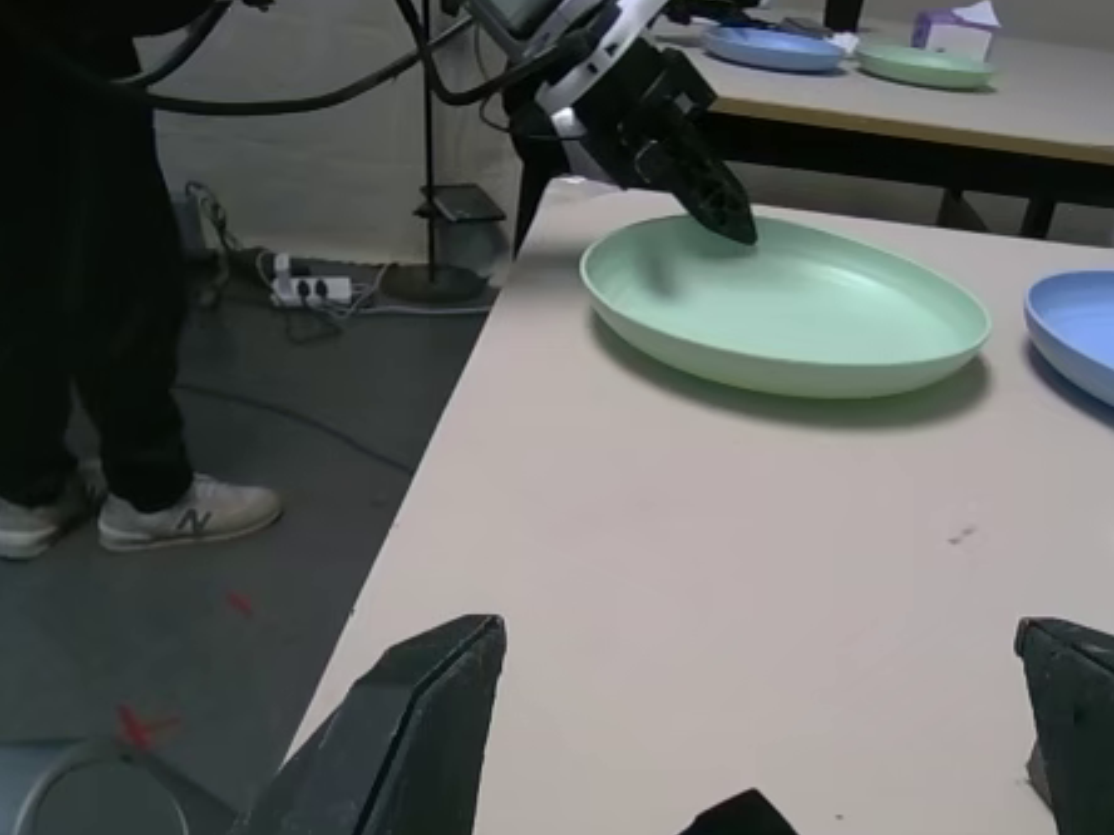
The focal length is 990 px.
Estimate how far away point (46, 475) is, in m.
1.307
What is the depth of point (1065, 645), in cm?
11.1
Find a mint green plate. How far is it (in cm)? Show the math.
Position in the image: (909, 66)
Endpoints: (858, 56), (989, 79)
Apparent span = √((989 − 858)² + (79 − 56)²) = 133 px
Actual span ≈ 18.0 cm
Depth = focal length × actual span ÷ apparent span = 990 × 18.0 ÷ 133 = 134.0 cm
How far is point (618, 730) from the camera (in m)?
0.236
